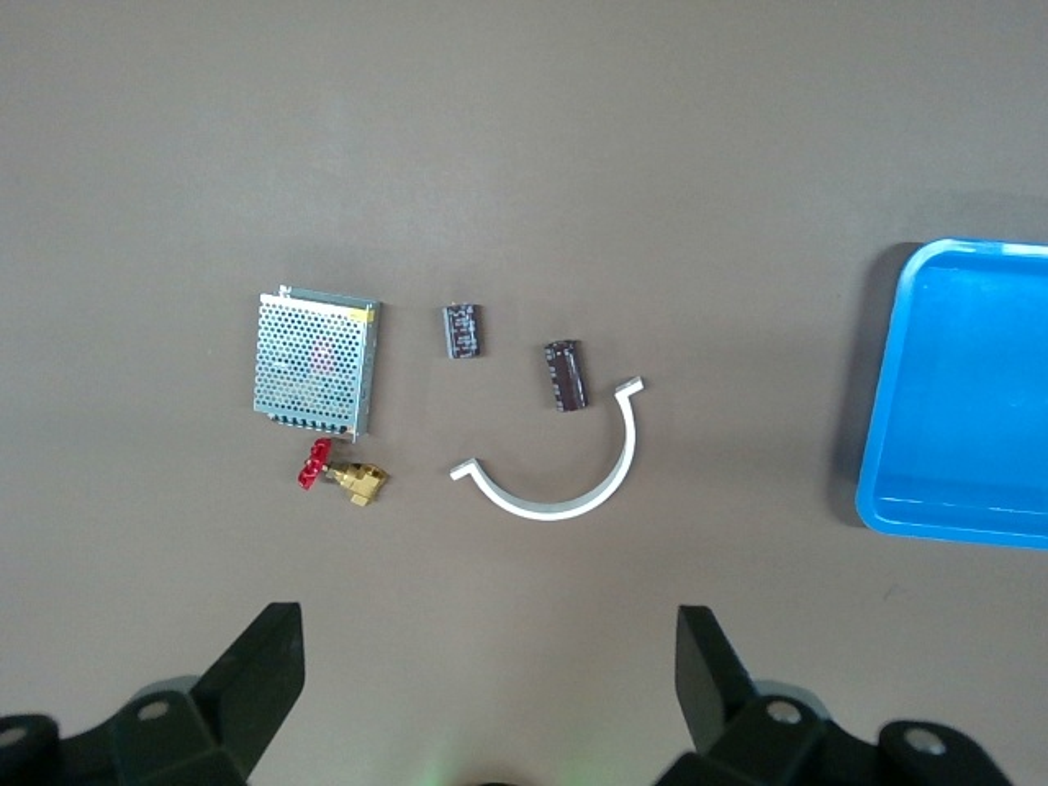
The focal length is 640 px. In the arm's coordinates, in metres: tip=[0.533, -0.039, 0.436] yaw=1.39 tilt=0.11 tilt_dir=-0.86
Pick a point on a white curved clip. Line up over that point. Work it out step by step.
White curved clip: at (544, 511)
Spot straight below the gripper: (549, 386)
Offset right in the picture ≈ -0.006 m
Offset up in the picture ≈ -0.120 m
Picture right, in the arm's axes = (cos(yaw), sin(yaw)) = (cos(1.39), sin(1.39)) = (0.180, 0.984)
Picture up, in the arm's axes = (-sin(yaw), cos(yaw)) = (-0.984, 0.180)
Move = offset right × picture right + offset up × picture up = -0.006 × (0.180, 0.984) + (-0.120) × (-0.984, 0.180) = (0.117, -0.028) m
Goal = tip + move = (0.533, -0.039) + (0.117, -0.028) = (0.650, -0.067) m
Length of the move = √(0.117² + (-0.028)²) = 0.120 m
Already lined up (within 0.02 m)? 0.120 ≥ 0.02, so no
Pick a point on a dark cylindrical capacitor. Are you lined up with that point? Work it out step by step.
Dark cylindrical capacitor: at (562, 352)
Spot straight below the gripper: (549, 386)
Offset right in the picture ≈ 0.013 m
Offset up in the picture ≈ 0.033 m
Picture right, in the arm's axes = (cos(yaw), sin(yaw)) = (cos(1.39), sin(1.39)) = (0.180, 0.984)
Picture up, in the arm's axes = (-sin(yaw), cos(yaw)) = (-0.984, 0.180)
Move = offset right × picture right + offset up × picture up = 0.013 × (0.180, 0.984) + 0.033 × (-0.984, 0.180) = (-0.030, 0.019) m
Goal = tip + move = (0.533, -0.039) + (-0.030, 0.019) = (0.503, -0.020) m
Length of the move = √((-0.030)² + 0.019²) = 0.036 m
Lined up (within 0.02 m)? 0.036 ≥ 0.02, so no
